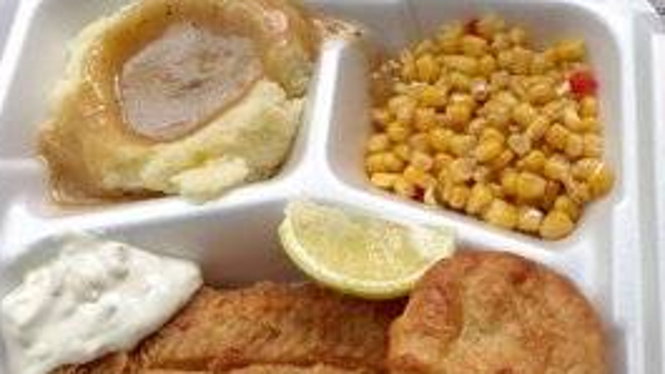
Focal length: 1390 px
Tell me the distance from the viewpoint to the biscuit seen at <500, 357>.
About 38.2 centimetres.
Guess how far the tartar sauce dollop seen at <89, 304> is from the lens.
Looks like 40.8 centimetres.
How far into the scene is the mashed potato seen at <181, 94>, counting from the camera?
The depth is 44.5 centimetres.
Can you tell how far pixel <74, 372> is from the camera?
Approximately 40.0 centimetres.
